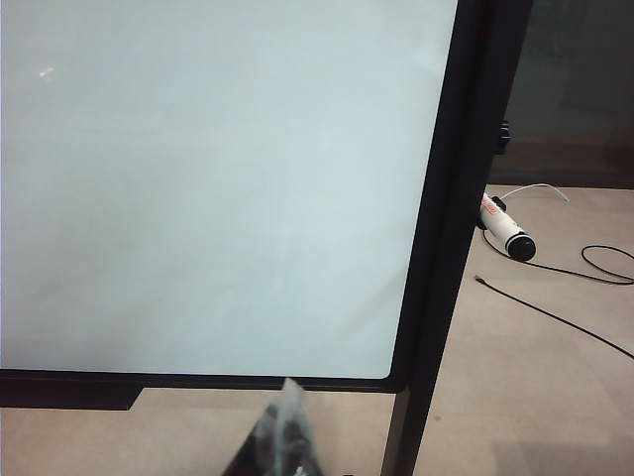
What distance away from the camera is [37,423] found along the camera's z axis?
3.760ft

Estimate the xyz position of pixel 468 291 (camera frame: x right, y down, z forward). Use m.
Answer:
(0.535, 0.200, 1.659)

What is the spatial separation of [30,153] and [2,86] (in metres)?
0.04

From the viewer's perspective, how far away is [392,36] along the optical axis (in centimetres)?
25.6

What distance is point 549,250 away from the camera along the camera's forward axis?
6.450 ft

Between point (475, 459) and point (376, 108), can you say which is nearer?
point (376, 108)

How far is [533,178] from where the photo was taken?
2.56 meters

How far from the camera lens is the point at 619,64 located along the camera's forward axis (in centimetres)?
224.1

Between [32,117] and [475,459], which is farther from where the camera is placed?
[475,459]

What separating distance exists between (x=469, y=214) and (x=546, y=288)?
1.61 metres

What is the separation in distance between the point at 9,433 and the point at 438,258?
4.152 ft

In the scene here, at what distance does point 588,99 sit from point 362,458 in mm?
2174

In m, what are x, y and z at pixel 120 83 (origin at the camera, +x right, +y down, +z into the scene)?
(-0.120, -0.090, 0.268)

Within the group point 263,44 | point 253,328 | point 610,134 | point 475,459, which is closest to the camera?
point 263,44

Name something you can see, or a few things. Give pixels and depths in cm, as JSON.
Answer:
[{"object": "pen", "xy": [504, 228], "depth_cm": 26.9}]

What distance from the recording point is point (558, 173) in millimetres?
2539

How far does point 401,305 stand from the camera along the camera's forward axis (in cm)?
35.3

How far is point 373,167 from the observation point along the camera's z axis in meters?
0.30
